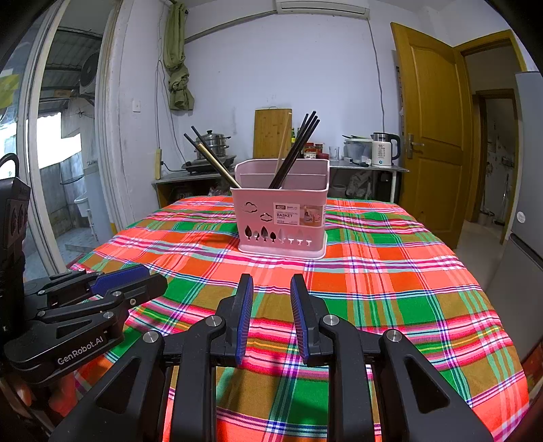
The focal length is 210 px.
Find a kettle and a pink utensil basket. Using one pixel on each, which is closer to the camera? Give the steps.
Kettle: pixel (381, 148), depth ≈ 115.6 cm
Pink utensil basket: pixel (281, 221), depth ≈ 31.1 cm
Comparison: 31.1 < 115.6
Closer to the camera: pink utensil basket
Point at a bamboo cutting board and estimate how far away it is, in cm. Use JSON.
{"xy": [270, 121], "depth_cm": 156.7}
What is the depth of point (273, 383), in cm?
14.0
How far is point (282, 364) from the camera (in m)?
0.158
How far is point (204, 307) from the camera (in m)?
0.229
